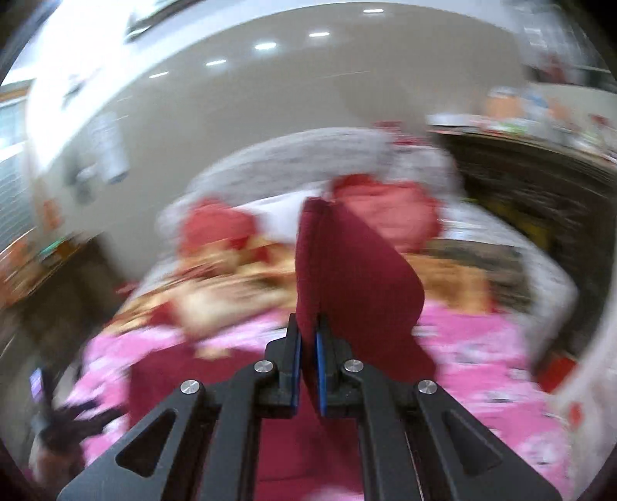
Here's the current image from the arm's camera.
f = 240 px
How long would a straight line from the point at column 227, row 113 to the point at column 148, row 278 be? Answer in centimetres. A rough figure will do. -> 92 cm
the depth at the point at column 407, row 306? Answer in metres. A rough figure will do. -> 0.14 m
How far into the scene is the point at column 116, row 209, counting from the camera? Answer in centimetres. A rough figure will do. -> 124 cm
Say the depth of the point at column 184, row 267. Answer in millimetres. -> 633 mm
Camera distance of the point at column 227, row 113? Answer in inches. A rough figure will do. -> 40 in
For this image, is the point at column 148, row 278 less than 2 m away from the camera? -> yes
